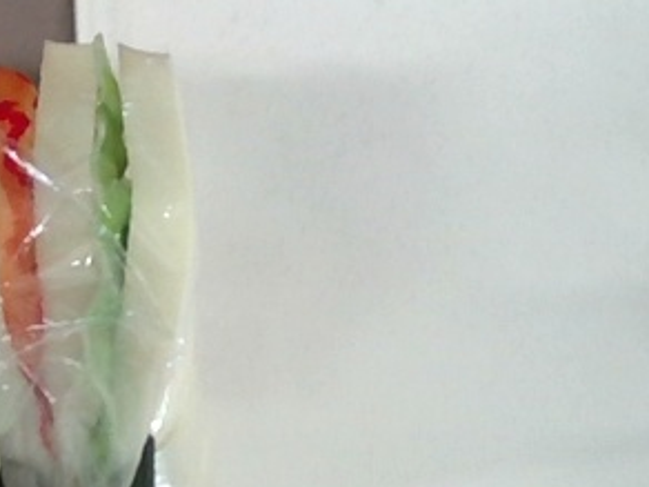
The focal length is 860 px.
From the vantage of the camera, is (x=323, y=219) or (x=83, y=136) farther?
(x=323, y=219)

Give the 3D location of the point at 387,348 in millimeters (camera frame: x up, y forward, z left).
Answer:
(-35, 305, -21)

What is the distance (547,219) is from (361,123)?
2.84 inches

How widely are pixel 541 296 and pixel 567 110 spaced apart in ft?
0.210

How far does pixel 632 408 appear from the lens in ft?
1.071

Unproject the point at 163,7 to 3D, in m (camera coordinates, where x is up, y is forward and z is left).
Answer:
(0.074, 0.263, 0.051)

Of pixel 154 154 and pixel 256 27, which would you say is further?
pixel 256 27

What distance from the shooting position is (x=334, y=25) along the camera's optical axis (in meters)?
0.274

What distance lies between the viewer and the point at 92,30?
25.9 centimetres

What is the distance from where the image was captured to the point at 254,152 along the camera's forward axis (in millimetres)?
279

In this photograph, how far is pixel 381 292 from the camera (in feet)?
0.981

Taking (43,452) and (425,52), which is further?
(425,52)

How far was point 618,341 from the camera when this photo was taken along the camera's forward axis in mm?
319

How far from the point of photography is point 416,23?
0.278 metres

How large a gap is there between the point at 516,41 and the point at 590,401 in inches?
5.11

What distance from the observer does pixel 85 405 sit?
123 millimetres

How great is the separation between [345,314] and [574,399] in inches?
3.48

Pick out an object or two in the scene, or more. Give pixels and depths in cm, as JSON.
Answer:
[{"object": "tray", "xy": [552, 216], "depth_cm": 30.3}, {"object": "sandwich", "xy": [61, 263], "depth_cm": 12.7}]
